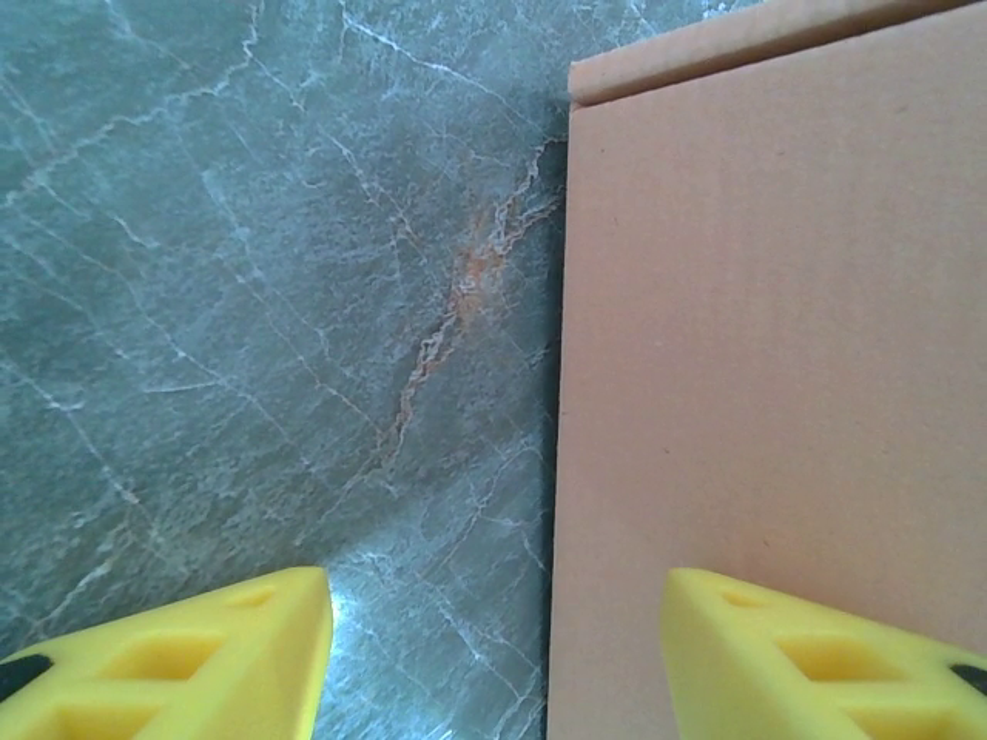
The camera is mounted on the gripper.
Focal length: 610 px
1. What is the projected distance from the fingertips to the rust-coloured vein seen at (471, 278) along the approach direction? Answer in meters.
0.035 m
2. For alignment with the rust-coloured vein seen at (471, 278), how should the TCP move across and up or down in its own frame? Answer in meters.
0.004 m left, then 0.040 m up
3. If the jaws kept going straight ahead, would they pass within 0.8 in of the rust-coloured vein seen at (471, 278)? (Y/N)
N
